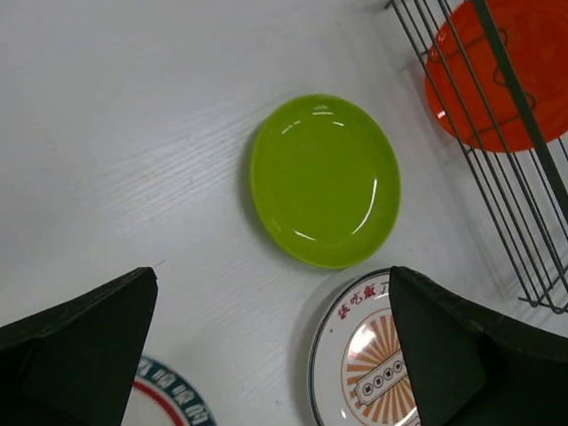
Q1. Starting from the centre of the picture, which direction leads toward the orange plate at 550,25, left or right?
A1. right

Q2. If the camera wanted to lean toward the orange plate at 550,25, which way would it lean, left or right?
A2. right

